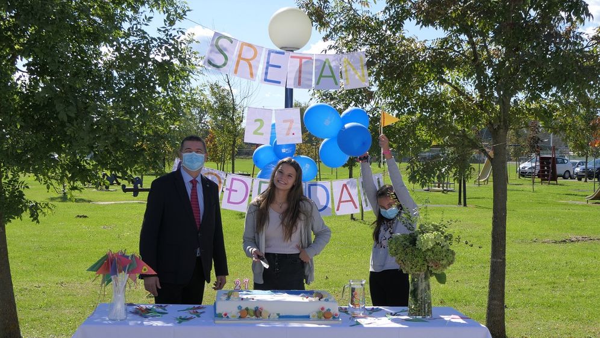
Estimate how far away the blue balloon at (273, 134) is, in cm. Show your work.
Edge pixels: (274, 122), (272, 145)
Real size ≈ 21.2 cm
Apparent size = √((274 − 272)² + (145 − 122)²) = 23 px
Focal length ≈ 620 px
Depth = focal length × real size ÷ apparent size = 620 × 21.2 ÷ 23 = 571.5 cm
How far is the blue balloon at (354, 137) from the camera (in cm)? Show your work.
Edge pixels: (336, 139), (371, 139)
Real size ≈ 28.8 cm
Apparent size = 371 − 336 = 35 px
Depth = focal length × real size ÷ apparent size = 620 × 28.8 ÷ 35 = 510.2 cm
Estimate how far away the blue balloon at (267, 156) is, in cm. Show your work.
Edge pixels: (253, 162), (274, 151)
Real size ≈ 21.7 cm
Apparent size = √((274 − 253)² + (162 − 151)²) = 24 px
Depth = focal length × real size ÷ apparent size = 620 × 21.7 ÷ 24 = 560.6 cm
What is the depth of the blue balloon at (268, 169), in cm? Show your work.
Edge pixels: (256, 177), (280, 160)
Real size ≈ 26.2 cm
Apparent size = √((280 − 256)² + (177 − 160)²) = 29 px
Depth = focal length × real size ÷ apparent size = 620 × 26.2 ÷ 29 = 560.1 cm
